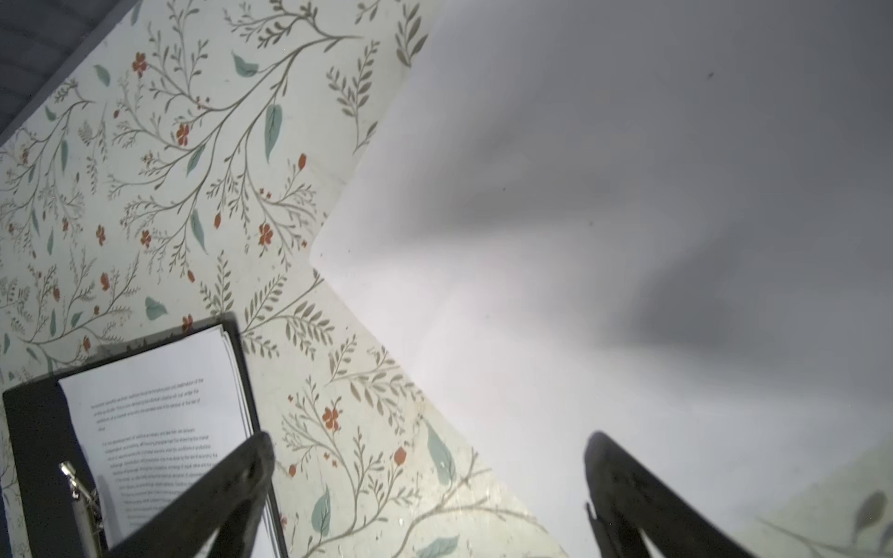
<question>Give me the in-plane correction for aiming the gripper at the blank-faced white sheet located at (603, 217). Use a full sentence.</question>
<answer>To line the gripper up with the blank-faced white sheet located at (603, 217), it should move 6.9 centimetres right and 5.0 centimetres up.</answer>
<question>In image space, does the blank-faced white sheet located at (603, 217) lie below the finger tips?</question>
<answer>No.</answer>
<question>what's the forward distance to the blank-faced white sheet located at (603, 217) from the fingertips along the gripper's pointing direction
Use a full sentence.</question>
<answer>The forward distance from the fingertips along the gripper's axis to the blank-faced white sheet located at (603, 217) is 5.6 centimetres.</answer>
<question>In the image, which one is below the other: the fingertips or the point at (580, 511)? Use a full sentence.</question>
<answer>The point at (580, 511) appears below the fingertips in the image.</answer>
